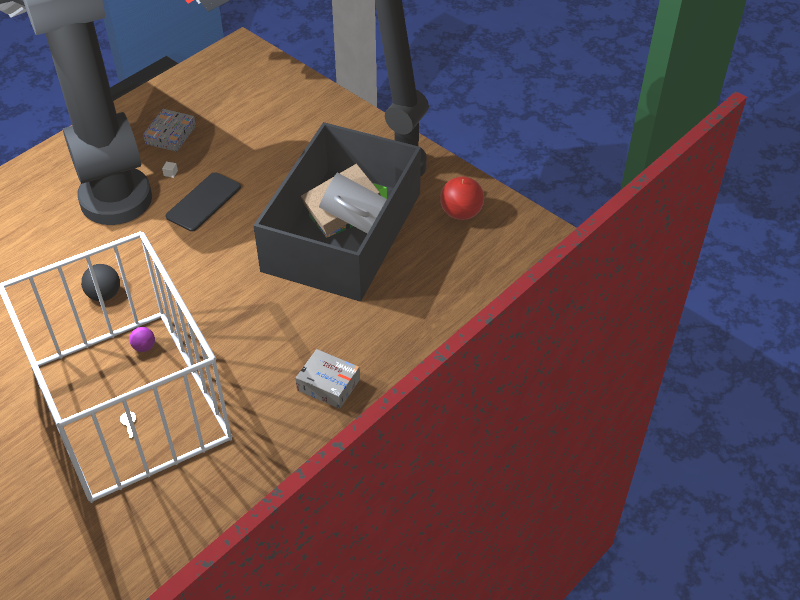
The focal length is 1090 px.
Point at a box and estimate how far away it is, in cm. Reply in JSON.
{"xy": [328, 378], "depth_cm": 178.6}
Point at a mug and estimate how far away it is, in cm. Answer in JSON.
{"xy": [352, 202], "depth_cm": 192.7}
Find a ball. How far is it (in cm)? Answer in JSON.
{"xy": [142, 339], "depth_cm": 183.8}
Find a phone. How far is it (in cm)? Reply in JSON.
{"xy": [203, 201], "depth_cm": 210.1}
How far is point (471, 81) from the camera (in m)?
3.875
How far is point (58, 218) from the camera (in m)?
2.083
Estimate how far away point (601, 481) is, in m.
2.234
